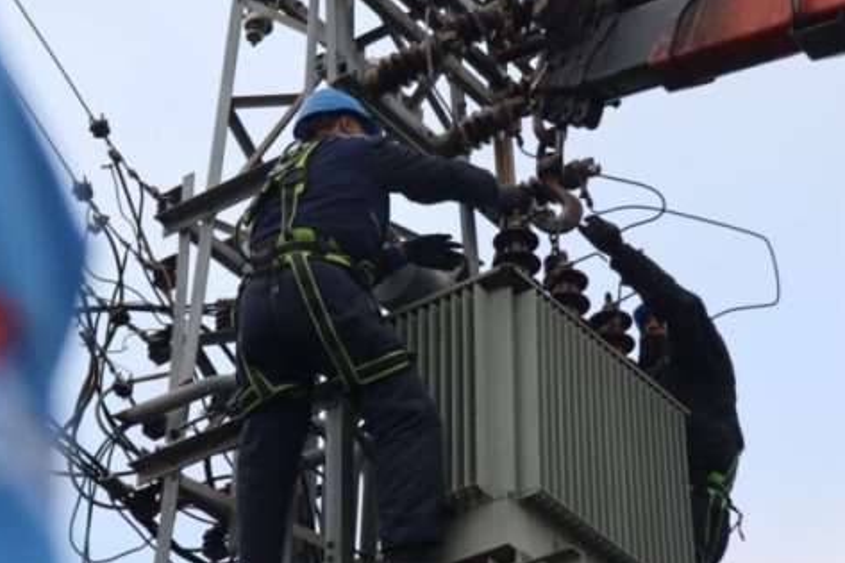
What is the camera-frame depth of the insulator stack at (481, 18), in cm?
911.7
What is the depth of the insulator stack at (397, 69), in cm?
857.0
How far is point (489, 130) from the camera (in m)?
8.461
